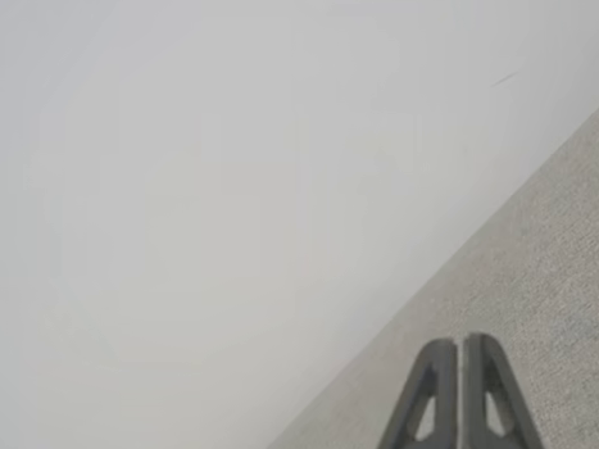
How far would I have to move to get from the spot at (246, 112) to the spot at (252, 85) in a straight line, in centimeters? Leave out the unit.
=> 2.1
How far would I have to move to get from the spot at (164, 103) to the spot at (139, 51) in a straight line, in centimeters? Leave out the unit.
=> 3.9
How far would I have to move to get from the spot at (514, 216) to the spot at (25, 164) in a straight line, in centimeters? Leave out the unit.
=> 36.6
Tell me the distance from the viewpoint to the spot at (252, 85). (Unit: centimeters) Leave out the unit.
=> 48.4
